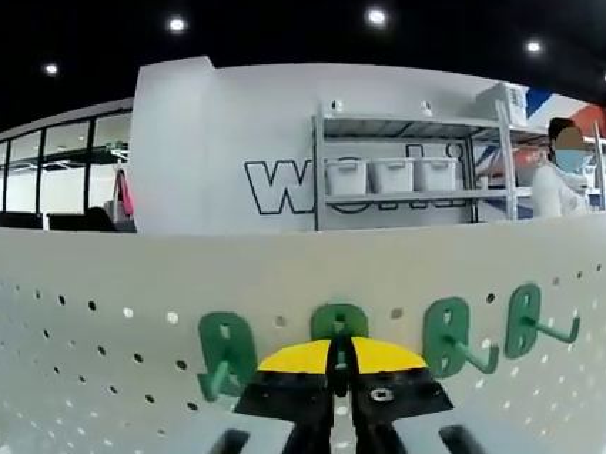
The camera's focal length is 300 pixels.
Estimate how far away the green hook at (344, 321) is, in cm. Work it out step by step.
True span ≈ 2.4 cm
Endpoints: (311, 321), (367, 321)
Span in the image = 367 - 311 = 56 px
Distance = focal length · true span / span in the image = 300 · 2.4 / 56 = 12.9 cm
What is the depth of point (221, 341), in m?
0.117
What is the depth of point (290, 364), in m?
0.084
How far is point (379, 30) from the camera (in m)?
2.412
